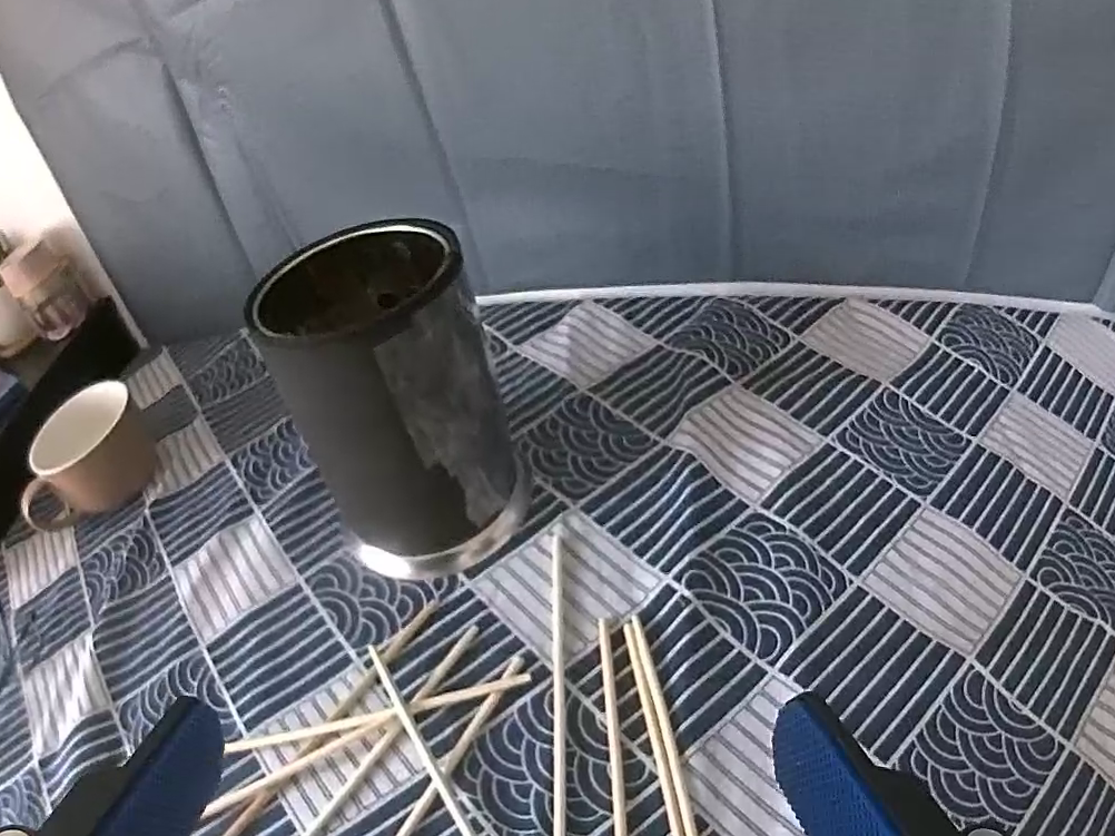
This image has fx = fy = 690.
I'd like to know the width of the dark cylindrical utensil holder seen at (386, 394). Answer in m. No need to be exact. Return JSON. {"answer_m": 0.10}
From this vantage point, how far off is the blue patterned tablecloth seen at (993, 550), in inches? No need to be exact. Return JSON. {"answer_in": 12}
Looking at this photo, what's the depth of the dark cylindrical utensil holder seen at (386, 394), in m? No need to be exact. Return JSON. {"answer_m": 0.30}
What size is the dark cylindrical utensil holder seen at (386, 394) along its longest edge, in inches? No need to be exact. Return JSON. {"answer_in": 8}
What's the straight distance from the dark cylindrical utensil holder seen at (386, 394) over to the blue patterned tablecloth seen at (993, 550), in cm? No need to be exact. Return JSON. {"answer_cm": 34}
